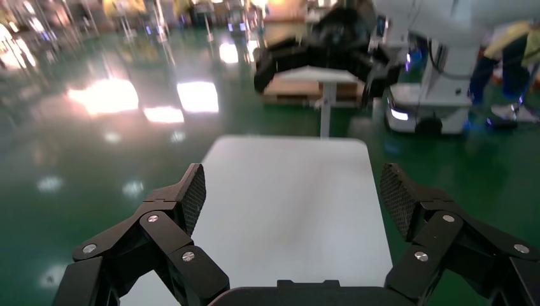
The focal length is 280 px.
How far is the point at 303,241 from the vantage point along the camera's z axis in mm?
681

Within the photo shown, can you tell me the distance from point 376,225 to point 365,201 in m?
0.090

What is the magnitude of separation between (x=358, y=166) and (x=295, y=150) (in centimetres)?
22.4

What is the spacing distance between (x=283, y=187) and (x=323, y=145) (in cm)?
28.3

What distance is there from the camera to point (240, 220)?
0.728 m

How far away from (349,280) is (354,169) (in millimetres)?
411

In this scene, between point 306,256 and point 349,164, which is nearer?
point 306,256

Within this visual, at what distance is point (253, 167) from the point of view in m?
0.909

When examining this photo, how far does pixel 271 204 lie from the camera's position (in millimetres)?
780

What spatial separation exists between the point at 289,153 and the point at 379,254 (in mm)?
451

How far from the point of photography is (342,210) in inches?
30.31

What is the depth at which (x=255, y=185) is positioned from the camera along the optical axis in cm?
83.8

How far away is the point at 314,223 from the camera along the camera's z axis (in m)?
0.729

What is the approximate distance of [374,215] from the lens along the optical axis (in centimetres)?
75.5

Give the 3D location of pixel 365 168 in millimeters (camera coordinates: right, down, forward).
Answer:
(317, 41, 929)

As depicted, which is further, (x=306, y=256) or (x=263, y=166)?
(x=263, y=166)

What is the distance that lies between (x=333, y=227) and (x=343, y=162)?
0.965 feet

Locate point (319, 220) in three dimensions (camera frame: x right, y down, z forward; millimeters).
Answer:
(130, 170, 738)

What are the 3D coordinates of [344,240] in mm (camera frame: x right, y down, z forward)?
(184, 207, 686)

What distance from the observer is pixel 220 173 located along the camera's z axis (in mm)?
878
